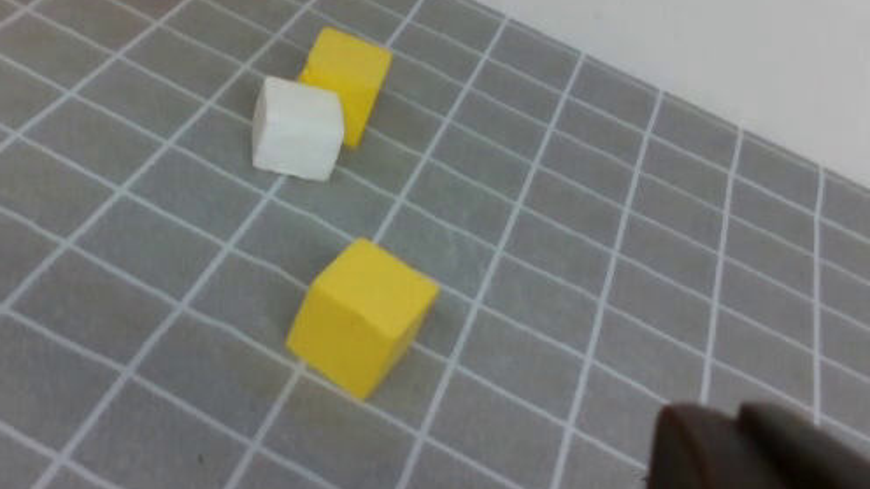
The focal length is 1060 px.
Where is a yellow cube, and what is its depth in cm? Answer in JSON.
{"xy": [365, 305], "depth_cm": 36.1}
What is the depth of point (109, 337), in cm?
36.2
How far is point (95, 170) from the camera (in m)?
0.423
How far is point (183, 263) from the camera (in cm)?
39.9
